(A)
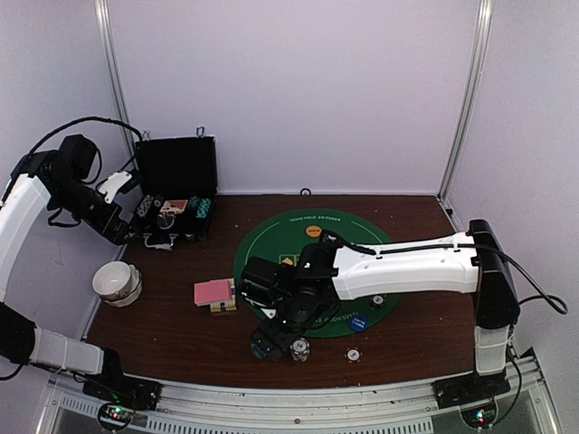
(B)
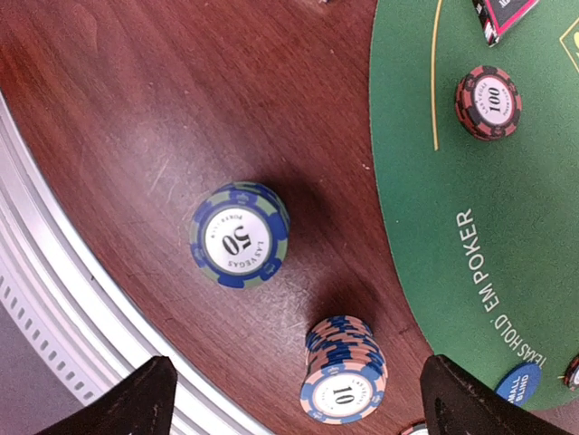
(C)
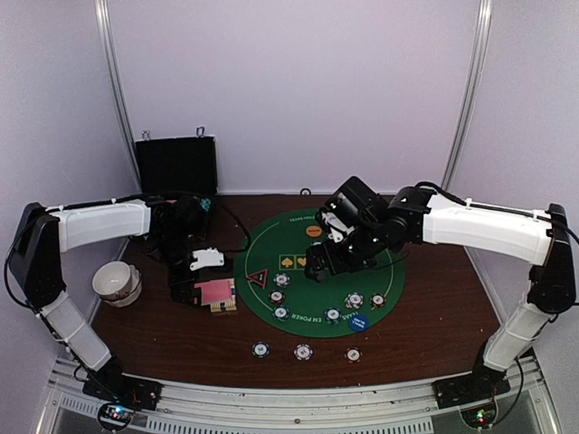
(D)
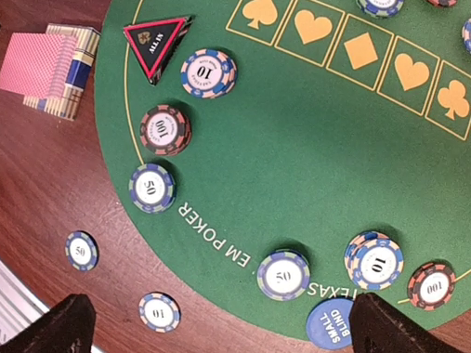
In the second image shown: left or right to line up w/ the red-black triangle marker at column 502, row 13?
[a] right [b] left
[a]
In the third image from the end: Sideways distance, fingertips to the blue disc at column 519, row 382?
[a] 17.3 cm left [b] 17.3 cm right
[b]
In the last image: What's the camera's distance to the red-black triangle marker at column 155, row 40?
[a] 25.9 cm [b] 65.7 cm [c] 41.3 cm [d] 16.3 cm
[a]
